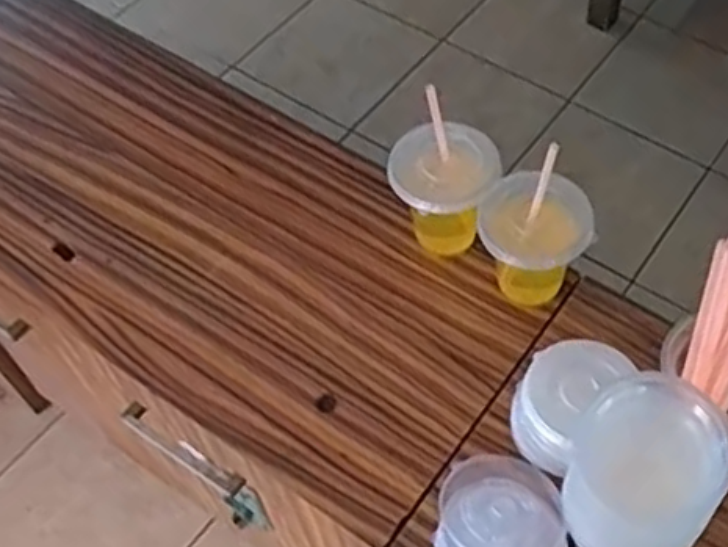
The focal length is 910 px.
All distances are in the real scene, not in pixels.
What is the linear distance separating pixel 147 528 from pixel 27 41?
674 mm

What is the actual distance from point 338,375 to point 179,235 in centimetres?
21.1

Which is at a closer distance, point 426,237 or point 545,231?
point 545,231

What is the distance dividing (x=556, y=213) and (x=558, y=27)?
43.62 inches

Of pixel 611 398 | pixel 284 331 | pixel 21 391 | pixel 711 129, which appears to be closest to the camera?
pixel 611 398

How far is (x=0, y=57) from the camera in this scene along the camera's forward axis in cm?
97.2

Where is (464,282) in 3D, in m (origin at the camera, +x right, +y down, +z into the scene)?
(0.089, 0.008, 0.799)

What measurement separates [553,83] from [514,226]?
103.5cm

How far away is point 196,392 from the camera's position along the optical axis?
0.774m

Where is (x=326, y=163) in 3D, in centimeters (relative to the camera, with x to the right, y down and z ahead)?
(-3.5, -10.7, 89.2)

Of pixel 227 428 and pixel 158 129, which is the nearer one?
pixel 227 428

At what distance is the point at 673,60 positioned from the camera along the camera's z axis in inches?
68.19

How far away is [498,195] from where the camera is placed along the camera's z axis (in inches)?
28.58

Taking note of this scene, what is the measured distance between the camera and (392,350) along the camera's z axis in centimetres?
77.5

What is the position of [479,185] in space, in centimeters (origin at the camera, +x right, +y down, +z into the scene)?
(9.4, -7.1, 72.9)

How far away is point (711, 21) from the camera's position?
1774 millimetres

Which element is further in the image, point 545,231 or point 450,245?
point 450,245

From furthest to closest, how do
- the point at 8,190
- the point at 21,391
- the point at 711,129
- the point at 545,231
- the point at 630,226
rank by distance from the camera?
the point at 711,129, the point at 630,226, the point at 21,391, the point at 8,190, the point at 545,231

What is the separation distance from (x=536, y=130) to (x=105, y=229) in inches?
39.48

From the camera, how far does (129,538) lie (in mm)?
1300

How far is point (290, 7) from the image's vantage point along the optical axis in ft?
5.838

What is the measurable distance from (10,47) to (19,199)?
18.5 centimetres

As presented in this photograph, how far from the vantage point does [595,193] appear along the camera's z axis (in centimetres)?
160.0
